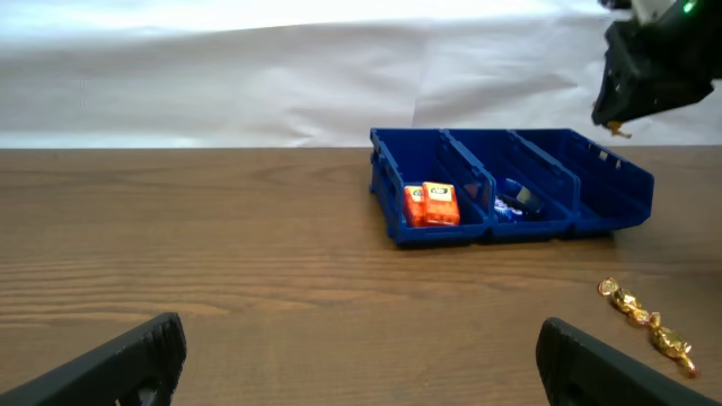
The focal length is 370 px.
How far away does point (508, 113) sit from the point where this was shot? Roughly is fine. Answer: ~623 mm
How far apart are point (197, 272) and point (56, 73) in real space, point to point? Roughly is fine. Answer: ~397 mm
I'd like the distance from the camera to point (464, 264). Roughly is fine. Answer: ~382 mm
